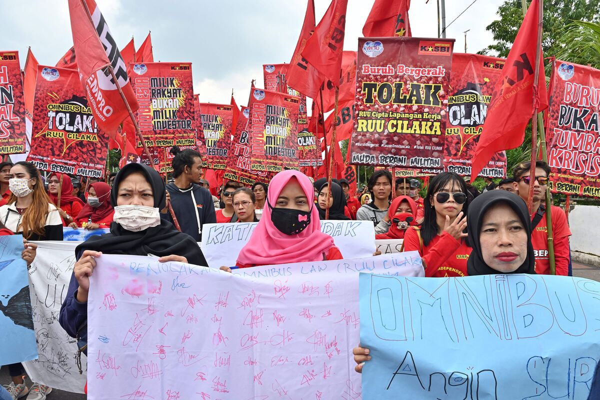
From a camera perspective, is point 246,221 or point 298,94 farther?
point 298,94

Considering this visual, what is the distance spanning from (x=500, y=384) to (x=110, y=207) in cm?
540

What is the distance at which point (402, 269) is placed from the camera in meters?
2.55

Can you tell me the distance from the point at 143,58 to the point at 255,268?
42.6 ft

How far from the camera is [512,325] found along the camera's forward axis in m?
1.97

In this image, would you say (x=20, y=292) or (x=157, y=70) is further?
(x=157, y=70)

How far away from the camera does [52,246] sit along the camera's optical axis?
3.97 meters

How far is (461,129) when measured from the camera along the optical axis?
7332 millimetres

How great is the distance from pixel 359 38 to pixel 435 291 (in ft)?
13.0

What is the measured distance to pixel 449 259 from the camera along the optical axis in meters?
2.88

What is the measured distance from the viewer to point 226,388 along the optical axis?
2.28 metres

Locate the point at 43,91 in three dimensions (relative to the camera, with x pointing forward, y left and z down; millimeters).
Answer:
(7238, 4053, -1712)

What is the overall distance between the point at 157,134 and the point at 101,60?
13.4 ft

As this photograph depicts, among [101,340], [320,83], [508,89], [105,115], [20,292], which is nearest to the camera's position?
[101,340]

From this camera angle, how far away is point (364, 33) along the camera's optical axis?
20.9 feet

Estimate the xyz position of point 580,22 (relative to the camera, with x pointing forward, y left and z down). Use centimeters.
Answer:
(1204, -737, -468)

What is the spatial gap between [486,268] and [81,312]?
2049 mm

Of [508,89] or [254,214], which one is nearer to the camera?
[508,89]

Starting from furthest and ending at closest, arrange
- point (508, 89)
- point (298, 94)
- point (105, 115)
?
point (298, 94) > point (105, 115) > point (508, 89)

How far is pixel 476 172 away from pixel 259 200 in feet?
13.9

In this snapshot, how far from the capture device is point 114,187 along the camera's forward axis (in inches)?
97.4

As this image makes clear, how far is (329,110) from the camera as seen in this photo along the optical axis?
888 cm

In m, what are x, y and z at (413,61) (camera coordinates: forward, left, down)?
(5.36, -1.33, -1.62)
